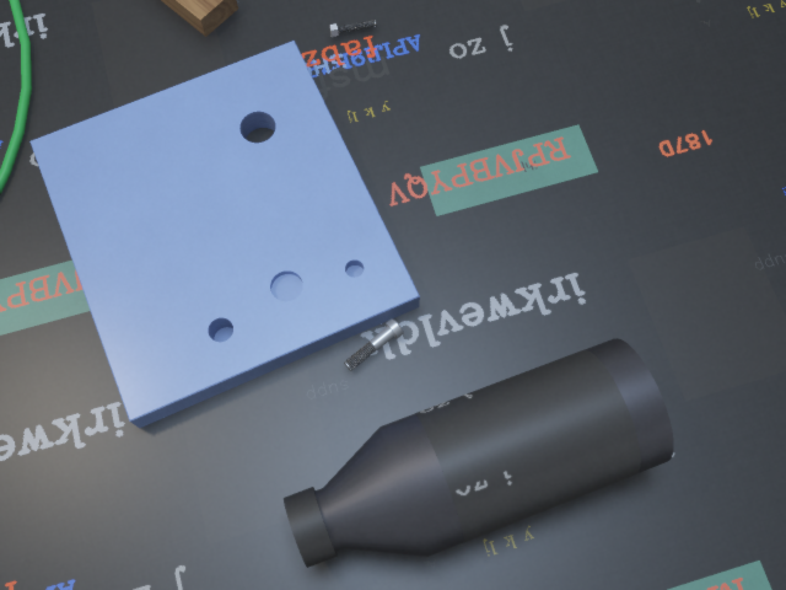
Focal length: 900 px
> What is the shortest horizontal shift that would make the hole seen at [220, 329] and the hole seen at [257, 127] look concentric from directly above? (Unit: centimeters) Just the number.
10.7
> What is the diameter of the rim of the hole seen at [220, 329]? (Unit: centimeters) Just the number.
1.2
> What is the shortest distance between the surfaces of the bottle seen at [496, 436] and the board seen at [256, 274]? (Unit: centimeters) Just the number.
5.2
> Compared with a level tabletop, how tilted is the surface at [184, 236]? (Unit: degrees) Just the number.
0
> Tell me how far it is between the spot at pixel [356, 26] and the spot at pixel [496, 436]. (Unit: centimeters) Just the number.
24.6
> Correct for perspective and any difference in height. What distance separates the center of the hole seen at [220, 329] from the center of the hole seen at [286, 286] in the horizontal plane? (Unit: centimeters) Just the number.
3.7
